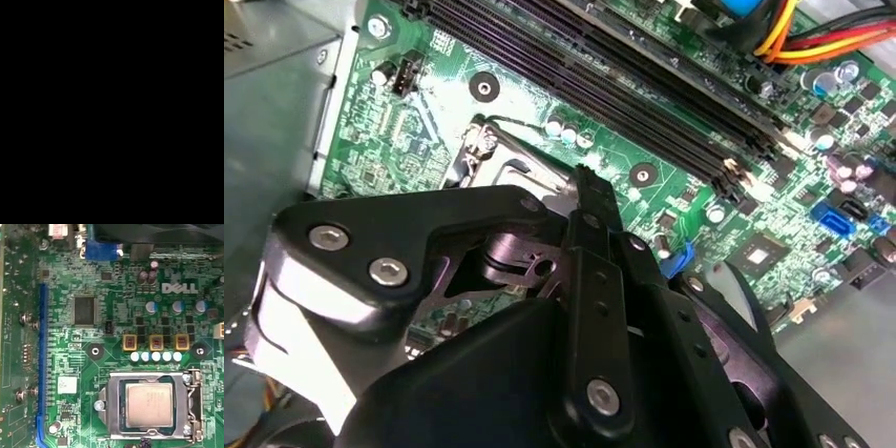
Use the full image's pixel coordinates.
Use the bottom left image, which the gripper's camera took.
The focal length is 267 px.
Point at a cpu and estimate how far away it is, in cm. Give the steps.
Location: (149, 405)
Edge pixels: (125, 405), (172, 405)
Apparent size = 172 - 125 = 47 px
Actual size: about 3.2 cm
Depth = focal length * actual size / apparent size = 267 * 3.2 / 47 = 18.2 cm
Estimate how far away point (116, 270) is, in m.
0.20
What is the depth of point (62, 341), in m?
0.19
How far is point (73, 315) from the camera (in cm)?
19.1
